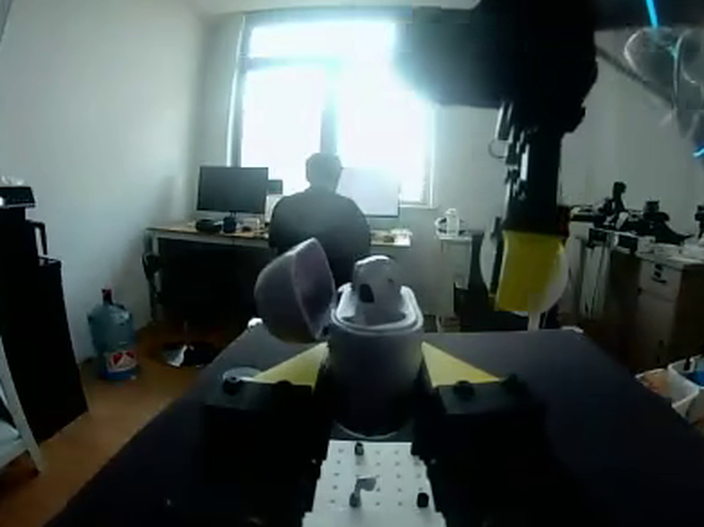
Q: What's the range from the camera to the surface at (447,157)?
A: 276 centimeters
Q: What's the range from the camera to the surface at (98,125)?
A: 173 centimeters
Q: What's the range from the camera to the surface at (171,330)?
A: 244 centimeters
Q: What's the range from the camera to the surface at (478,279)?
A: 168 centimeters
Q: What's the range from the camera to the surface at (146,238)?
A: 235 centimeters
Q: What's the range from the camera to the surface at (686,213)?
A: 210 centimeters
Q: Compute the depth of the surface at (508,65) in camera coordinates.
A: 15 centimeters
